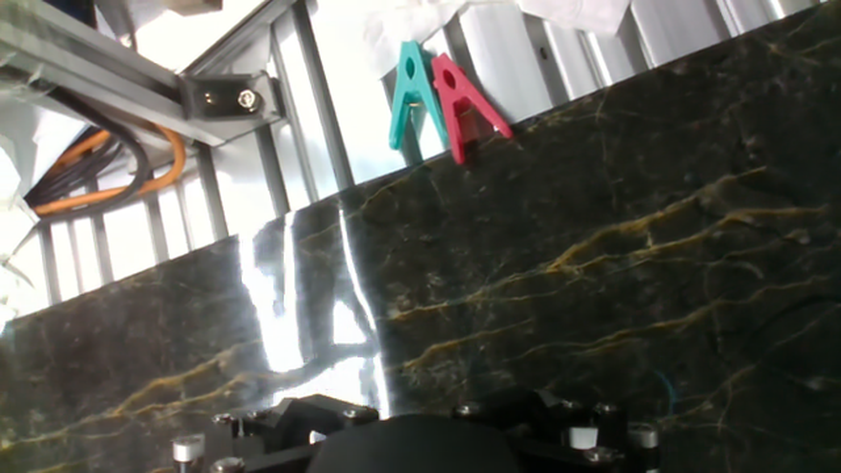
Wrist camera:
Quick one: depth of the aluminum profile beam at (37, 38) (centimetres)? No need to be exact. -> Approximately 23 centimeters
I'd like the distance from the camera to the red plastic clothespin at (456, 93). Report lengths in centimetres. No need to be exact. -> Approximately 29 centimeters
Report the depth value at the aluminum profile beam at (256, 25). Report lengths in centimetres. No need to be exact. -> Approximately 34 centimeters
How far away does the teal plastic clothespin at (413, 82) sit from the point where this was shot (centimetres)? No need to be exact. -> Approximately 30 centimeters
